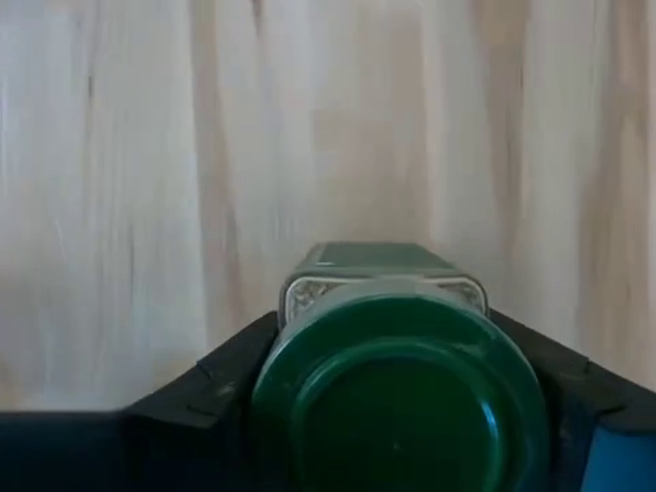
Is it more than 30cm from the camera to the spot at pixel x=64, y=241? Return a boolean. false
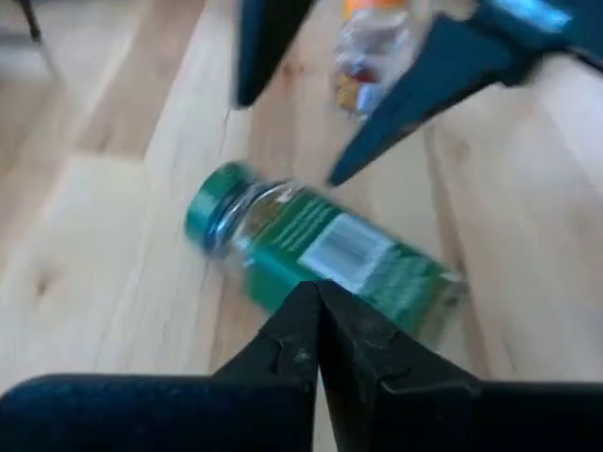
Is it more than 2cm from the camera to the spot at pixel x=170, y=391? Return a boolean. true
